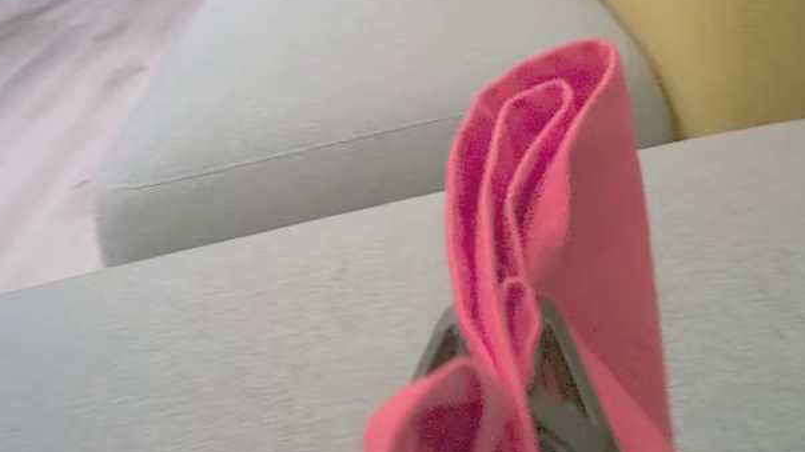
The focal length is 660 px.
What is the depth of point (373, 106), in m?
0.598
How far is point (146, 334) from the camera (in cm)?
34.4
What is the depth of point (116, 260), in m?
0.610
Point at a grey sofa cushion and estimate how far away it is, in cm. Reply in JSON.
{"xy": [381, 6], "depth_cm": 74.4}
